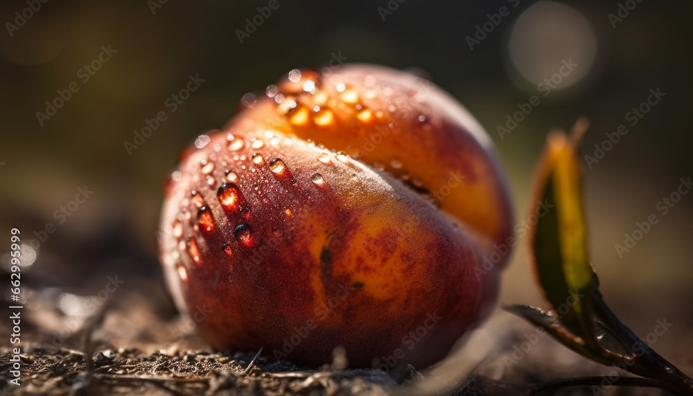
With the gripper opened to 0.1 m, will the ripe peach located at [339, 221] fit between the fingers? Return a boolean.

True

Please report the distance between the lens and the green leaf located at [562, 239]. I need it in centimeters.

11.7 cm

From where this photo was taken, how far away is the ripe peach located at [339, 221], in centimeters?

13.1 cm

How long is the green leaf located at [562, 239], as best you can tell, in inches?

1.5 in

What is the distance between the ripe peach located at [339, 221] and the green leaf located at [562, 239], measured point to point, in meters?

0.042 m

